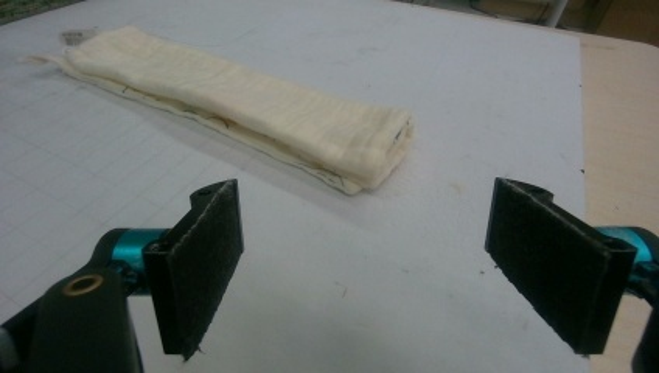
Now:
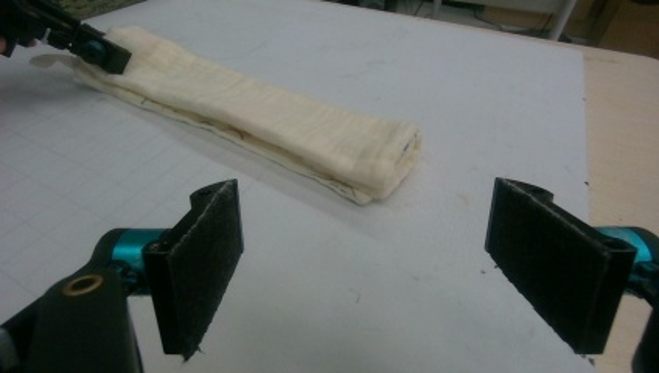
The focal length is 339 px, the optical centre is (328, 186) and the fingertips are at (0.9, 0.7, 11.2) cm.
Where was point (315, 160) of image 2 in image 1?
[303, 148]
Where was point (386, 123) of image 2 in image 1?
[377, 110]
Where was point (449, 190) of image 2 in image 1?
[442, 179]
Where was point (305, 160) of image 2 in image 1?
[292, 149]
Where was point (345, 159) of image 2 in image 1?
[335, 147]
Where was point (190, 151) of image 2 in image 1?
[173, 141]
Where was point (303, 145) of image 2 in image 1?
[291, 133]
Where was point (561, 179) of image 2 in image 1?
[557, 167]
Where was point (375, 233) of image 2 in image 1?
[364, 224]
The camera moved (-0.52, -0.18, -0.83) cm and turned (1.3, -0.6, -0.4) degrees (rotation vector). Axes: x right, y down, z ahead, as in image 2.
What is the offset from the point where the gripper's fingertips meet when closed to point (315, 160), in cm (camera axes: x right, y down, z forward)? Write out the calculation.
Match in image 1: (303, 148)
Lens distortion: small
With the camera's turn undone = (303, 148) rotated by (-1.3, 0.6, 0.4) degrees = (307, 156)
Disparity in x = 307 - 315 = -8 px, too small to triangulate
Estimated depth ≈ 21.3 cm
Right of the camera = (x - centre x) × depth / focal length = (315 - 328) × 21.3 / 339 = -0.8 cm
Down from the camera = (y - centre y) × depth / focal length = (160 - 186) × 21.3 / 339 = -1.6 cm
Offset = (right, down, depth) - fingertips = (-0.8, -1.6, 21.3) - (0.9, 0.7, 11.2) = (-1.7, -2.3, 10.1) cm
Between the fingers? no
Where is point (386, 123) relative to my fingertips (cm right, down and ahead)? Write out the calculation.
Match in image 1: (377, 110)
Lens distortion: small
With the camera's turn undone = (377, 110) rotated by (-1.3, 0.6, 0.4) degrees = (381, 118)
Disparity in x = 381 - 386 = -5 px, too small to triangulate
Estimated depth ≈ 24.3 cm
Right of the camera = (x - centre x) × depth / focal length = (386 - 328) × 24.3 / 339 = 4.2 cm
Down from the camera = (y - centre y) × depth / focal length = (123 - 186) × 24.3 / 339 = -4.5 cm
Offset = (right, down, depth) - fingertips = (4.2, -4.5, 24.3) - (0.9, 0.7, 11.2) = (3.3, -5.2, 13.1) cm
Between the fingers? no
